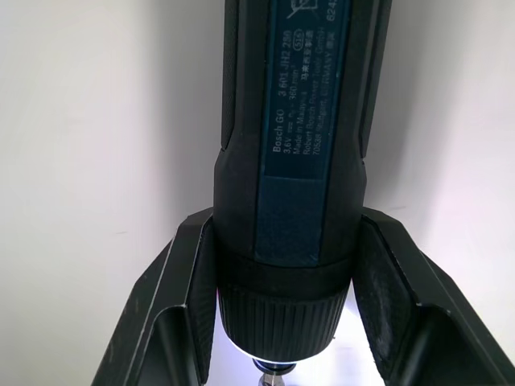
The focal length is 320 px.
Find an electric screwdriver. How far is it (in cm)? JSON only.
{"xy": [302, 58], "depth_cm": 6.0}
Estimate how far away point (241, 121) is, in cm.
6.6
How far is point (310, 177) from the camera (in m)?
0.067
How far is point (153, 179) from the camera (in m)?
0.108
